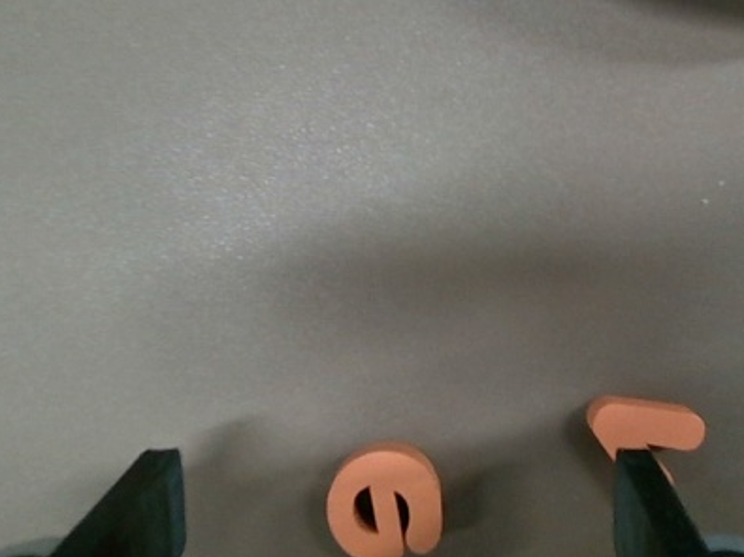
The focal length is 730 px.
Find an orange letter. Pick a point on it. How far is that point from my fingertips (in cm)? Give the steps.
Where the fingertips would meet: at (400, 464), depth ≈ 16.4 cm
Orange letter: at (392, 471), depth ≈ 16.3 cm
Forward = object depth - fingertip depth = 16.3 - 16.4 = -0.1 cm
Right of the fingertips ≈ -0.2 cm
Down from the fingertips ≈ 0.1 cm
Straight-line distance = √(forward² + right² + down²) = √((-0.1)² + (-0.2)² + 0.1²) = 0.2 cm
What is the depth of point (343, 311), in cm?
17.1
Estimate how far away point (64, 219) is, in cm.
17.0
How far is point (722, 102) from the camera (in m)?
0.175
